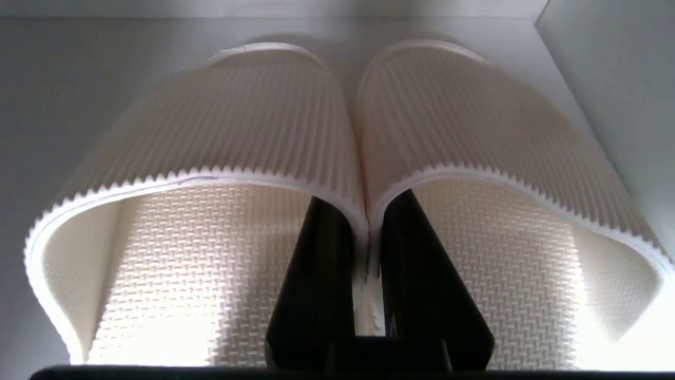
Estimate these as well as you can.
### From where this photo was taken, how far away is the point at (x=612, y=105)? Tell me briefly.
Roughly 184 mm.

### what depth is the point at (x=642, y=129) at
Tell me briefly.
About 169 mm from the camera.

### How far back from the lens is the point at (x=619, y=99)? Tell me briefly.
179 mm from the camera.

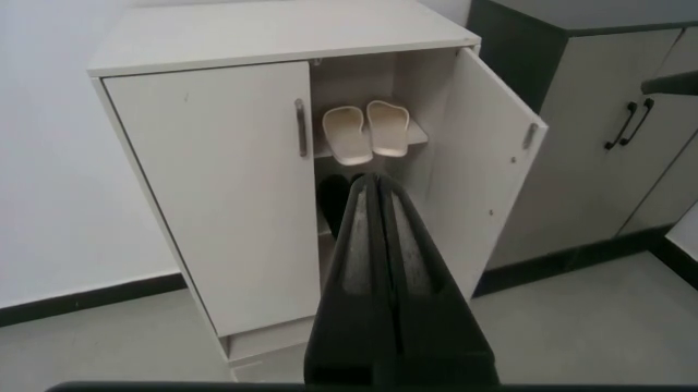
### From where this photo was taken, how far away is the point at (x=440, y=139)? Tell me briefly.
Roughly 577 mm.

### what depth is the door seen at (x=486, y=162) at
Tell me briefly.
About 465 mm from the camera.

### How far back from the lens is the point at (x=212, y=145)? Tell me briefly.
436 mm from the camera.

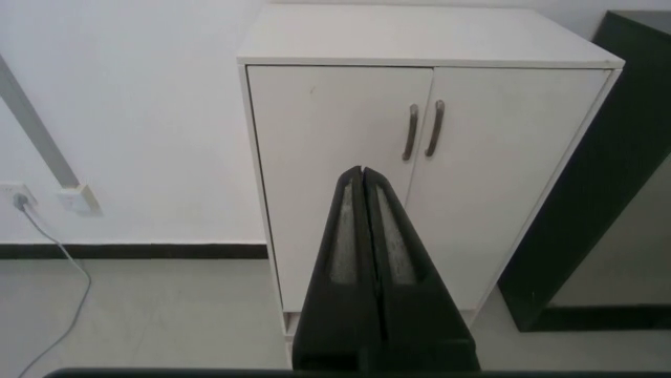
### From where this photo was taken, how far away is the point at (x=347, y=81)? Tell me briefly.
Roughly 402 mm.

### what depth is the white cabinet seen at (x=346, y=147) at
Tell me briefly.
About 463 mm from the camera.

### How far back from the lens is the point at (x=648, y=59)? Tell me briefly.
528 mm from the camera.

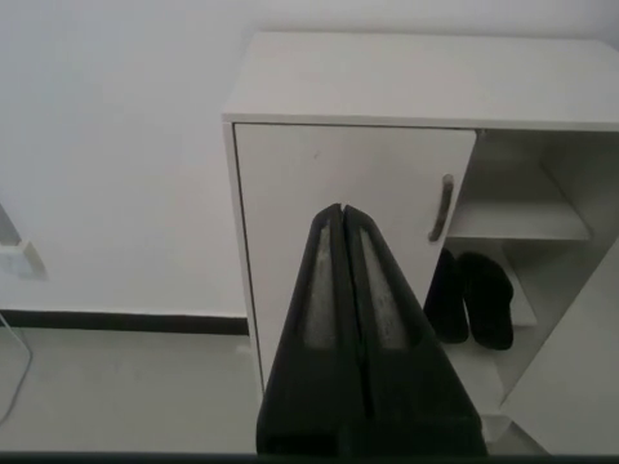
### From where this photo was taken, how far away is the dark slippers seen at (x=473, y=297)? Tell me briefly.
Roughly 692 mm.

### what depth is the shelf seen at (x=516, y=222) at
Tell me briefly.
About 558 mm from the camera.

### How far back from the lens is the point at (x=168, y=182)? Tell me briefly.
723 mm from the camera.

